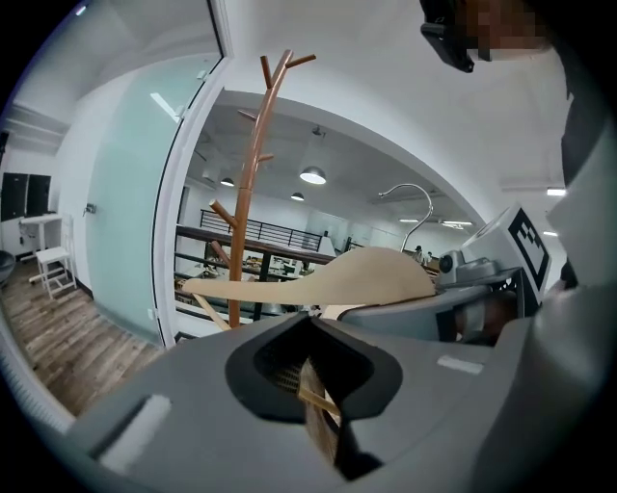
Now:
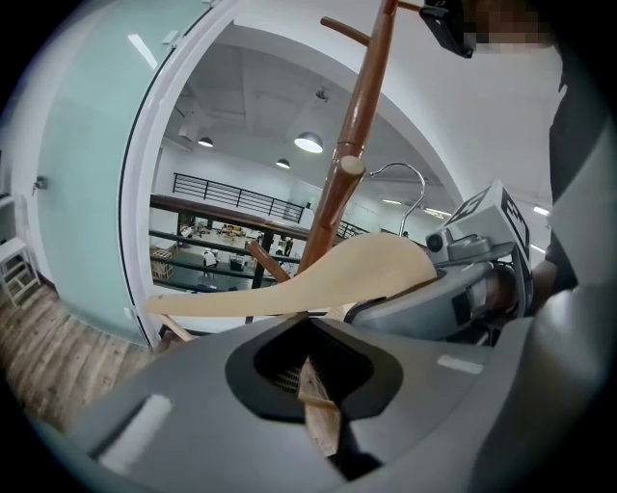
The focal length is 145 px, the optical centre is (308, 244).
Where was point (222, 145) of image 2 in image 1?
[241, 184]
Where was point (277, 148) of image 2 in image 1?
[290, 183]
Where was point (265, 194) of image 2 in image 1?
[284, 226]
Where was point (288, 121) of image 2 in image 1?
[298, 159]
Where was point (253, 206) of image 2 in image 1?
[273, 238]
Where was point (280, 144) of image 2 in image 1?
[292, 180]
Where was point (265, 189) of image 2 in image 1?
[283, 221]
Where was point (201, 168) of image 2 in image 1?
[225, 204]
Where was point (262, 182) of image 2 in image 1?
[280, 215]
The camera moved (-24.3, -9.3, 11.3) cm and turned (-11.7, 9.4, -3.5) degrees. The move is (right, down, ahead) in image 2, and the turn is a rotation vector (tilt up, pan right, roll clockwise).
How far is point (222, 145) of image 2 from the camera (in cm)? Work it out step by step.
Match in image 1: (241, 184)
Lens distortion: too large to triangulate
Depth ≈ 469.4 cm
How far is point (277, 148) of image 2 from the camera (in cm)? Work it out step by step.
Match in image 1: (290, 183)
Lens distortion: too large to triangulate
Depth ≈ 533.9 cm
